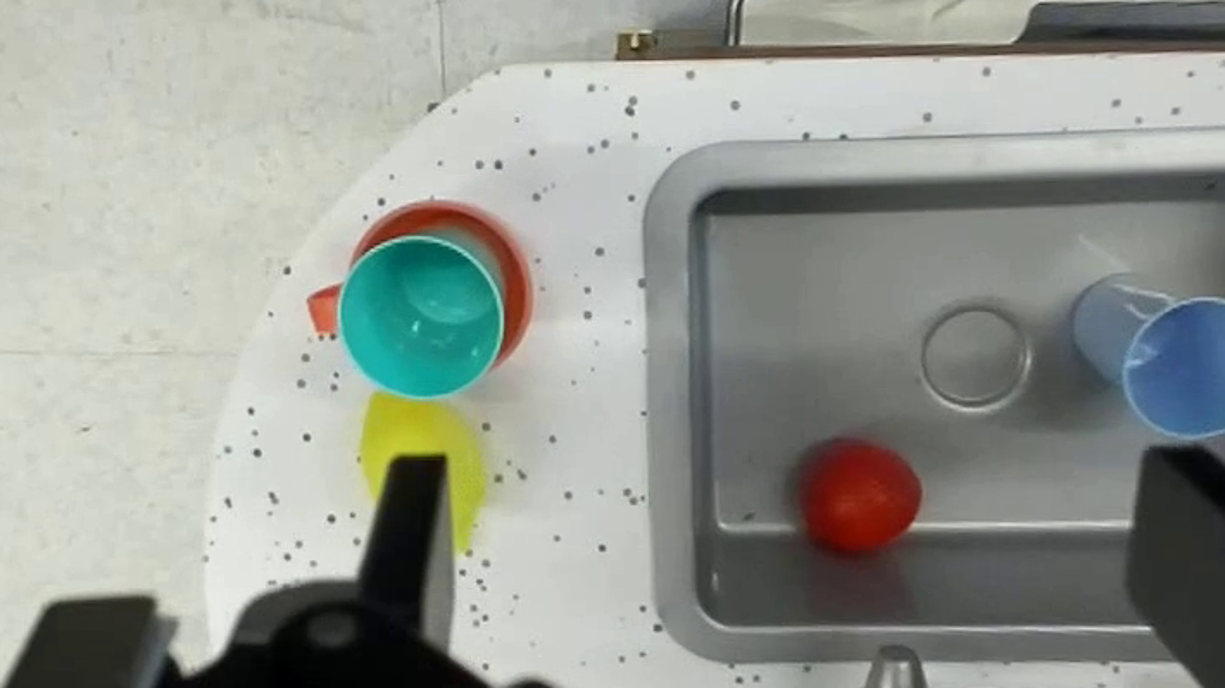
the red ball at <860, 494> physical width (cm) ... 4.6
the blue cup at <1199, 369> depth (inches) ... 16.1
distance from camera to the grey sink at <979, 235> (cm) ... 47.1
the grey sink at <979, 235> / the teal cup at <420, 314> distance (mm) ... 210
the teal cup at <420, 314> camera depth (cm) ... 42.4
